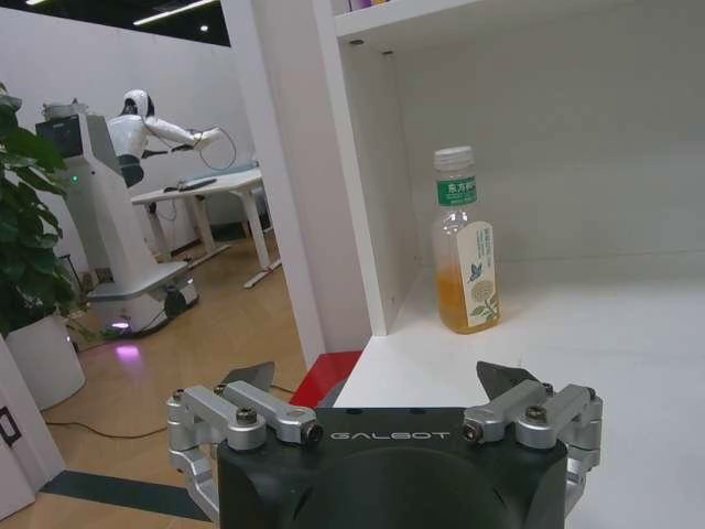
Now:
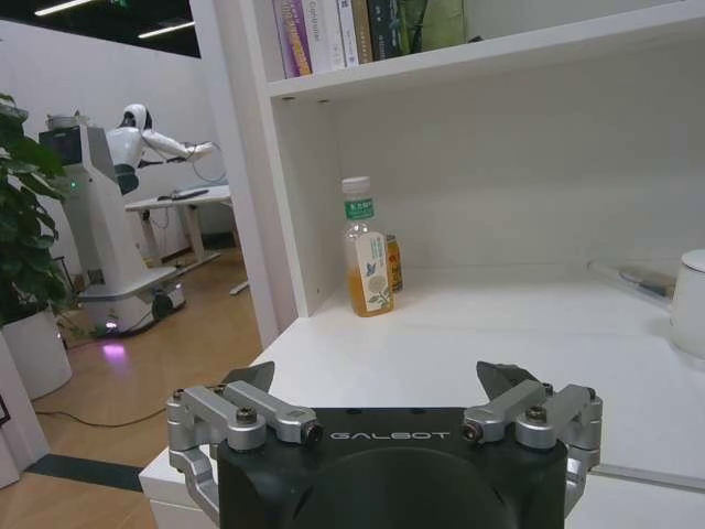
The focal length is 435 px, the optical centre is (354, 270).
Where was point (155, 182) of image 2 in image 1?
[161, 173]
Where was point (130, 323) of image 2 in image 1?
[143, 323]
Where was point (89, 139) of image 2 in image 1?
[89, 128]
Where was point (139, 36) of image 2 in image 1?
[134, 23]
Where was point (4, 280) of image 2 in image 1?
[7, 284]
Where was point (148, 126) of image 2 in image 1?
[150, 113]
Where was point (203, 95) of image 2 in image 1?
[204, 80]
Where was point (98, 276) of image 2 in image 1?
[106, 274]
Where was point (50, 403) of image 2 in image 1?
[63, 413]
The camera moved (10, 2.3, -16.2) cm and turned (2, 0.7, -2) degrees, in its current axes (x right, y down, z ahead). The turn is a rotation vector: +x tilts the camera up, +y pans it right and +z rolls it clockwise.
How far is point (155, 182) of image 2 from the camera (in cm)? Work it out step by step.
Same point in image 1: (161, 173)
Lens distortion: small
With the camera's turn undone = (161, 173) rotated by (-2, -0.7, 2) degrees = (159, 182)
Disparity in x = 159 - 155 = 4 px, too small to triangulate
Depth ≈ 408.5 cm
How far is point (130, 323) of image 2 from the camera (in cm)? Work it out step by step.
Same point in image 1: (143, 323)
Lens distortion: small
With the camera's turn undone = (143, 323) rotated by (-2, -0.7, 2) degrees = (133, 331)
Disparity in y = 331 - 323 = 8 px, too small to triangulate
Depth ≈ 271.0 cm
